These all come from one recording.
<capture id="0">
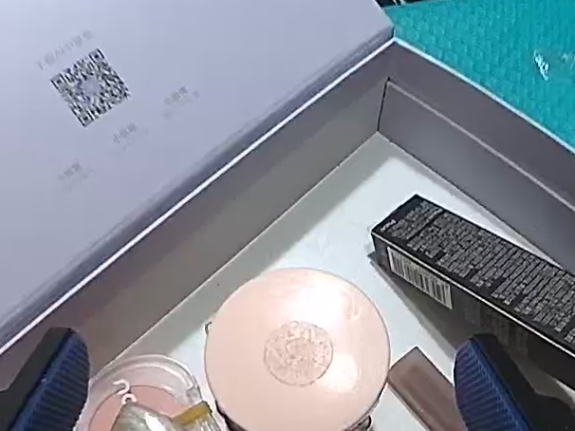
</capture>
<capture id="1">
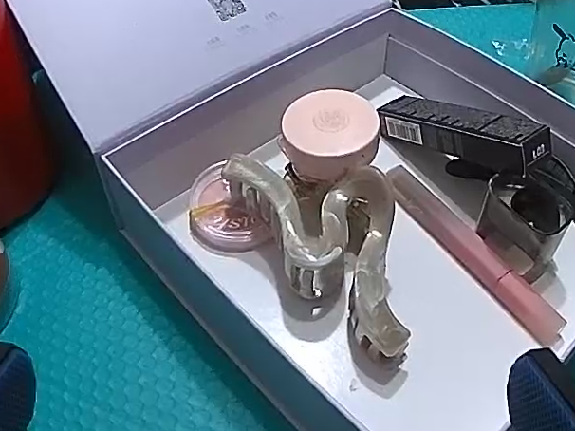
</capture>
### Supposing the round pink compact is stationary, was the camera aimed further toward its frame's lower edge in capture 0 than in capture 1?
no

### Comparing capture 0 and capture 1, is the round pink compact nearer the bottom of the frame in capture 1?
no

